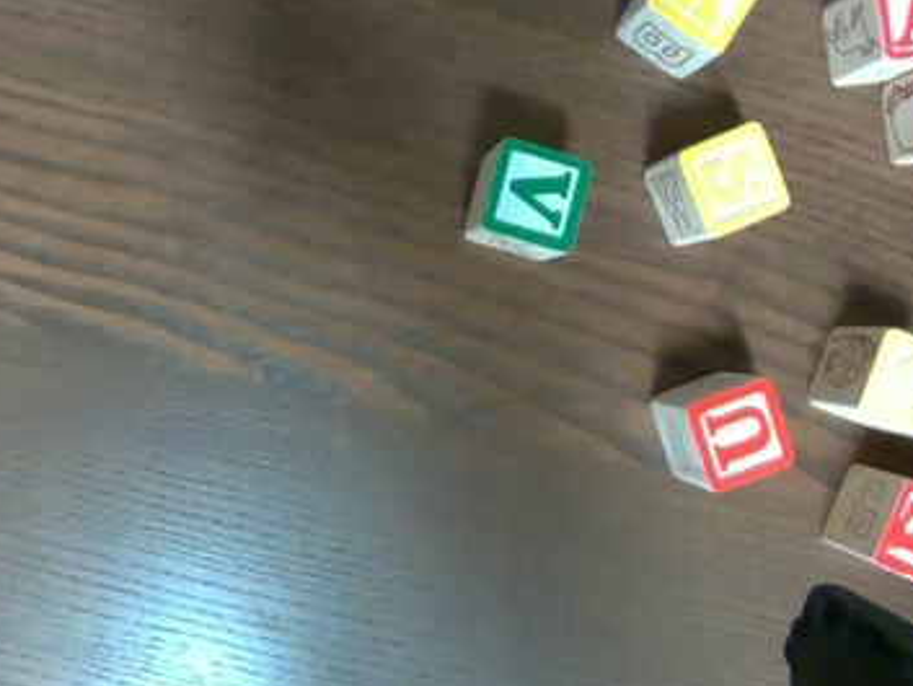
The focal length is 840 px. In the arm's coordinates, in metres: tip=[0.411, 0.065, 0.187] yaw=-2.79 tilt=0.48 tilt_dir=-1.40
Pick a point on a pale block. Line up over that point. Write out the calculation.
Pale block: pixel (531, 195)
Spot straight below the gripper: (321, 447)
Gap right in the image ≈ 0.063 m
Gap up in the image ≈ 0.082 m
Image right, in the arm's axes = (cos(yaw), sin(yaw)) = (cos(-2.79), sin(-2.79)) = (-0.939, -0.344)
Image up, in the arm's axes = (-sin(yaw), cos(yaw)) = (0.344, -0.939)
Move = gap right × image right + gap up × image up = 0.063 × (-0.939, -0.344) + 0.082 × (0.344, -0.939) = (-0.031, -0.099) m
Goal = tip + move = (0.411, 0.065) + (-0.031, -0.099) = (0.380, -0.034) m
Distance to move = √((-0.031)² + (-0.099)²) = 0.104 m
Lined up before the move (within 0.02 m)? 0.104 ≥ 0.02, so no
